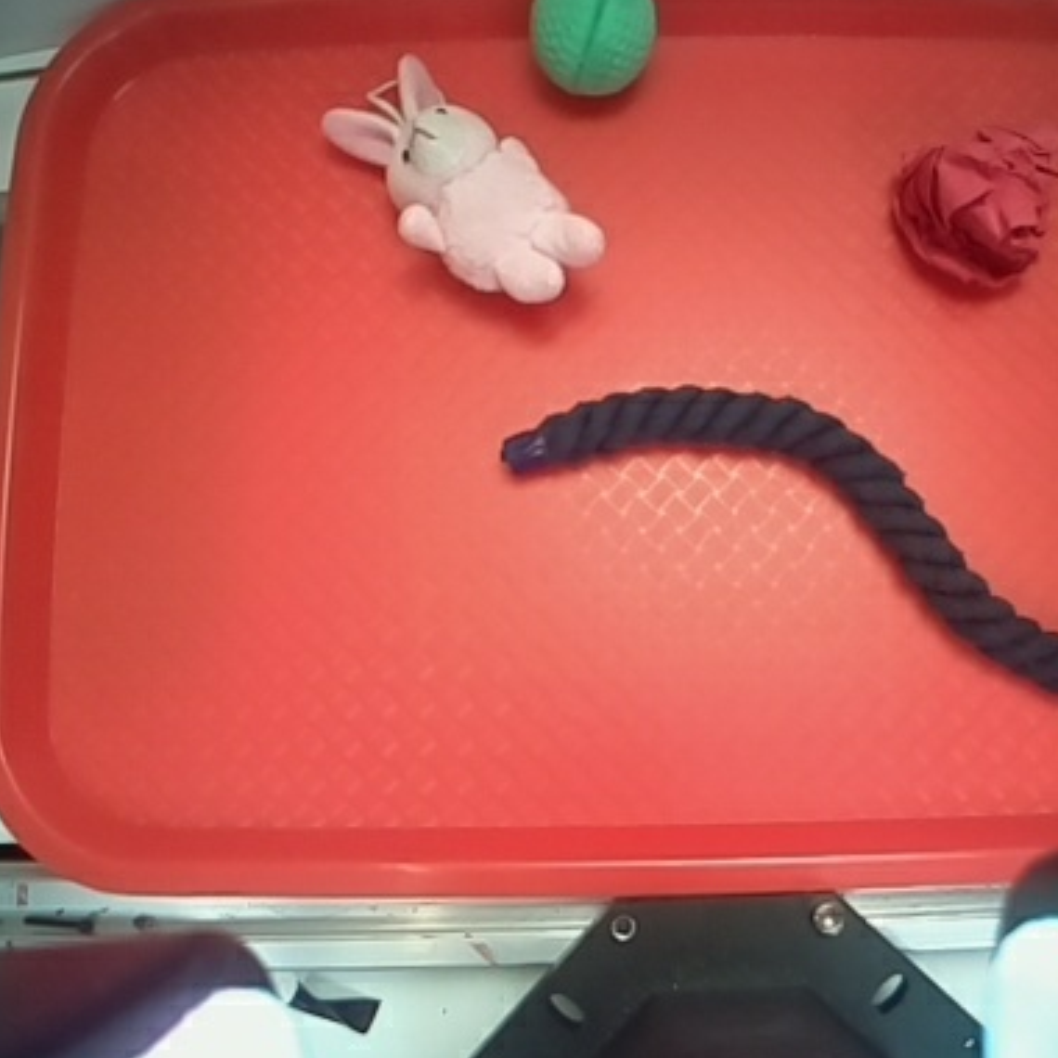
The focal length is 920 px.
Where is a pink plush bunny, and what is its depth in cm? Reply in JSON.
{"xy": [477, 196], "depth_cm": 26.4}
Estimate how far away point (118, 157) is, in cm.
29.6
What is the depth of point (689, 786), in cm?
28.1
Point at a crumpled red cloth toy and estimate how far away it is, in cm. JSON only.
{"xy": [981, 207], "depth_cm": 26.0}
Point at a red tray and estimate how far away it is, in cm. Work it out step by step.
Pixel: (232, 658)
Opposite edges: (637, 90), (637, 889)
Apparent size = 889 - 90 = 799 px
Real size: about 25.7 cm
Depth = focal length * real size / apparent size = 920 * 25.7 / 799 = 29.6 cm
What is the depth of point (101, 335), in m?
0.290
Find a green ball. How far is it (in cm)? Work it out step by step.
Pixel: (594, 23)
Opposite edges: (530, 26), (658, 26)
Apparent size = 658 - 530 = 128 px
Real size: about 4.0 cm
Depth = focal length * real size / apparent size = 920 * 4.0 / 128 = 28.8 cm
